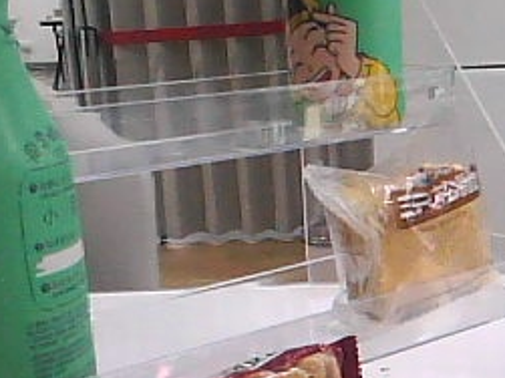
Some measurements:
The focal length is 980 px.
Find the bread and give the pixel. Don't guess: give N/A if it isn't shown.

column 409, row 240

